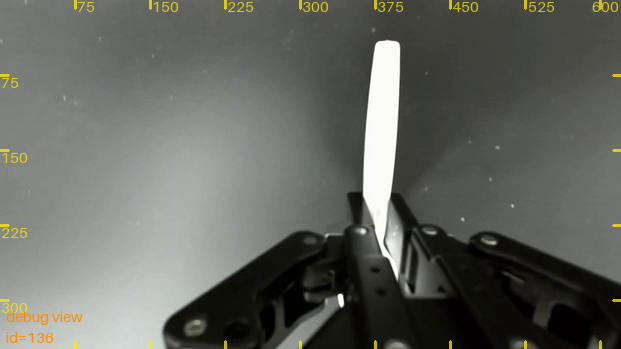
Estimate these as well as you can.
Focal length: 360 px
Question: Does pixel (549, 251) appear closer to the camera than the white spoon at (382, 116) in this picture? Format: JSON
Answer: {"estimate": false}

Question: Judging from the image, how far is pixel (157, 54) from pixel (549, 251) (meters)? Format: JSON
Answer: {"estimate_m": 0.235}

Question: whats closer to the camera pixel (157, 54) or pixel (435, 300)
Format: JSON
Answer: {"estimate": "pixel (435, 300)"}

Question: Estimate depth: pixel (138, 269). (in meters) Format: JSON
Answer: {"estimate_m": 0.227}

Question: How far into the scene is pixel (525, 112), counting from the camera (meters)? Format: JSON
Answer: {"estimate_m": 0.162}

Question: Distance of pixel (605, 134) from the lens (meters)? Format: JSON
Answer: {"estimate_m": 0.167}

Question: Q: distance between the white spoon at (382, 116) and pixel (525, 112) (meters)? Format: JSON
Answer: {"estimate_m": 0.067}

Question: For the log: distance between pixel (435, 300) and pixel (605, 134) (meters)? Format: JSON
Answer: {"estimate_m": 0.137}

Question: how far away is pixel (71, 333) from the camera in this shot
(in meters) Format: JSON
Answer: {"estimate_m": 0.271}

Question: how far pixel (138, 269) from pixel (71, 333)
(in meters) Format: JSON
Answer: {"estimate_m": 0.104}

